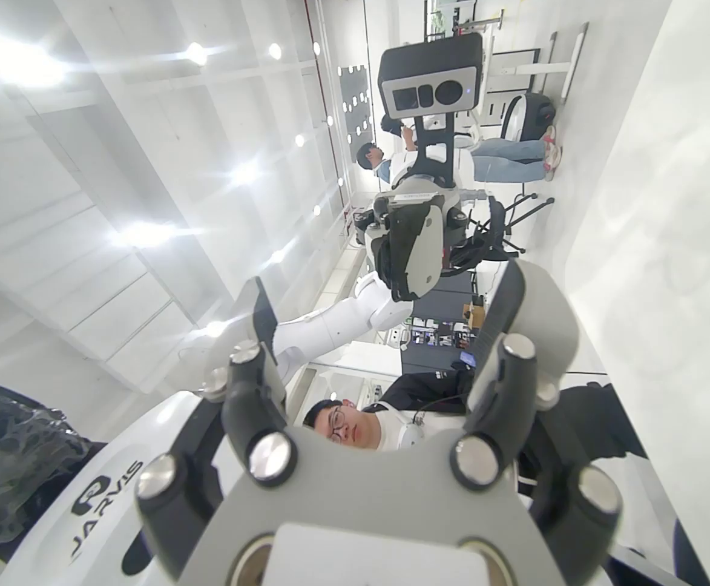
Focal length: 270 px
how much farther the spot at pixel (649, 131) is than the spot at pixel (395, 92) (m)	0.08
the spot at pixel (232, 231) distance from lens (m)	3.65
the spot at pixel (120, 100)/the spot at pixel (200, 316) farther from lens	spot at pixel (200, 316)
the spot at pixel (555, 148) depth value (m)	1.88
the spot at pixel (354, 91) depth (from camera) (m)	5.13
